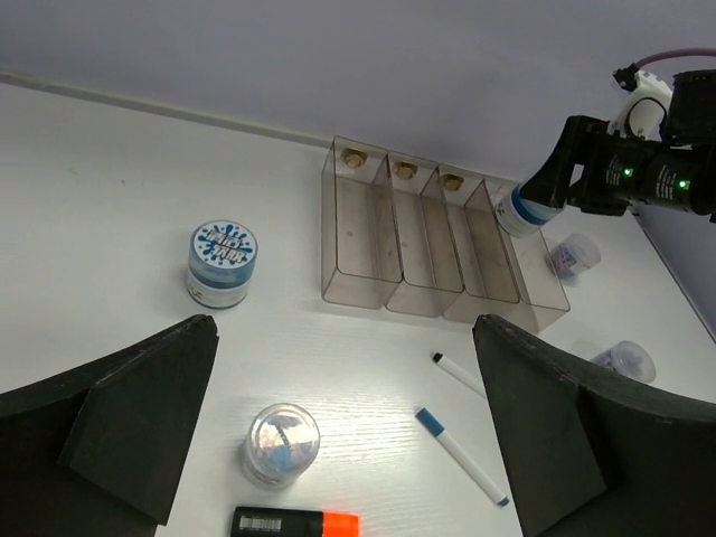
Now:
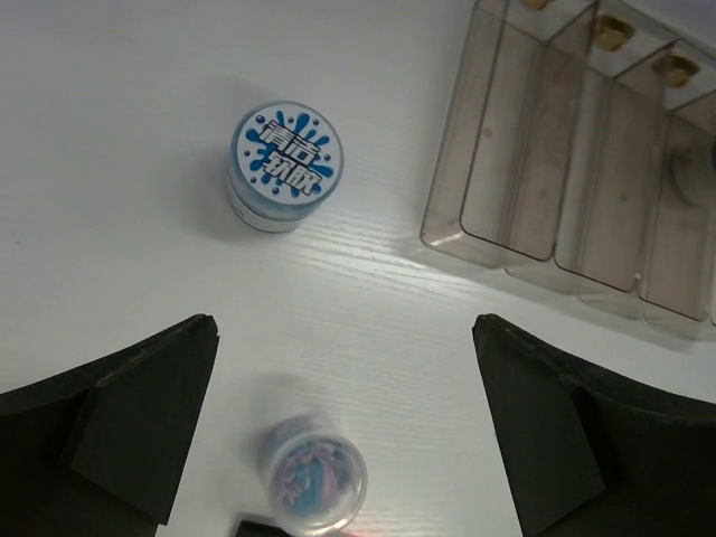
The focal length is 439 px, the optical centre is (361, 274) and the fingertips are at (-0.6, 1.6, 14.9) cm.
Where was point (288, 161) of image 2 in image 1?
[225, 248]
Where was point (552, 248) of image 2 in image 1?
[401, 274]
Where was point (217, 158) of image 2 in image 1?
[178, 270]
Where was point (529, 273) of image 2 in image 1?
[404, 306]
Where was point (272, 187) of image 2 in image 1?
[218, 261]
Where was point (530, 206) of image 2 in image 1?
[386, 261]
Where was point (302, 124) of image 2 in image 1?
[229, 229]
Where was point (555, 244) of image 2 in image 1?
[403, 272]
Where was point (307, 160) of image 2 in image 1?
[235, 246]
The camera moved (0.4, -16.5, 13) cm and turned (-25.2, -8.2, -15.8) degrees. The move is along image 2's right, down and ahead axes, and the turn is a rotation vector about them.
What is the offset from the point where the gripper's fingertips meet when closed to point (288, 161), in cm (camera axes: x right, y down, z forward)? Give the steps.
In image 1: (225, 248)
Lens distortion: small
Corrected for the turn = (225, 248) rotated by (25.2, 8.2, 15.8) degrees = (319, 8)
Parallax in y = 8 - 161 = -153 px
Pixels from centre = 8 - 274 = -266 px
Depth = (focal length * move down - pixels from centre * move ahead) / parallax = (439 * (-16.5) - (-266) * 13) / (-153) = (-7243.5 - (-3458)) / (-153) = -3785.5 / (-153) = 24.7 cm
Right of the camera = (x - centre x) * depth / focal length = (288 - 361) * 24.7 / 439 = -4.1 cm
Down from the camera = (y - centre y) * depth / focal length = (161 - 274) * 24.7 / 439 = -6.4 cm
Offset = (right, down, depth) - fingertips = (-4.1, -6.4, 24.7) - (-0.6, 1.6, 14.9) = (-3.5, -8.0, 9.8) cm
Would the fingertips close on that exact spot? no
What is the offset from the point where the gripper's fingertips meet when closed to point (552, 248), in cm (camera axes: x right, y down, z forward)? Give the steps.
In image 1: (401, 274)
Lens distortion: small
Corrected for the turn = (401, 274) rotated by (25.2, 8.2, 15.8) degrees = (500, 90)
Parallax in y = 90 - 248 = -158 px
Pixels from centre = 90 - 274 = -184 px
Depth = (focal length * move down - pixels from centre * move ahead) / parallax = (439 * (-16.5) - (-184) * 13) / (-158) = (-7243.5 - (-2392)) / (-158) = -4851.5 / (-158) = 30.7 cm
Right of the camera = (x - centre x) * depth / focal length = (552 - 361) * 30.7 / 439 = 13.4 cm
Down from the camera = (y - centre y) * depth / focal length = (248 - 274) * 30.7 / 439 = -1.8 cm
Offset = (right, down, depth) - fingertips = (13.4, -1.8, 30.7) - (-0.6, 1.6, 14.9) = (14.0, -3.4, 15.8) cm
Would the fingertips close on that exact spot? no
